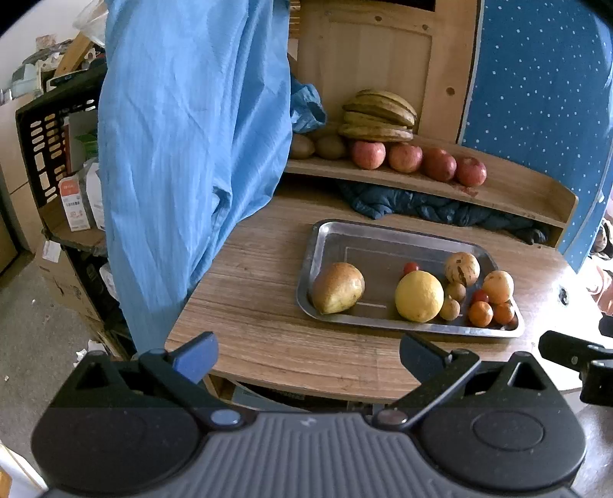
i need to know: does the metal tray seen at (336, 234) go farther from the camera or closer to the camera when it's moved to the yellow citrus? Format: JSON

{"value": "closer"}

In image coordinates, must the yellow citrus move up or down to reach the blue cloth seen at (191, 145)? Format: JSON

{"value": "up"}

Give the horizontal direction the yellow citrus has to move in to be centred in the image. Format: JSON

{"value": "left"}

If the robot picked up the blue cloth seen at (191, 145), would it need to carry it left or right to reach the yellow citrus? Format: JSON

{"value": "right"}

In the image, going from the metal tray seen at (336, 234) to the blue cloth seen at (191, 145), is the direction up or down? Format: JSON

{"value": "up"}

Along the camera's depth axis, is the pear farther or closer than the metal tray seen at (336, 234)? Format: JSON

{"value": "closer"}

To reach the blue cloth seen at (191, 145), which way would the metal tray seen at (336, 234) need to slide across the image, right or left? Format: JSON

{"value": "left"}

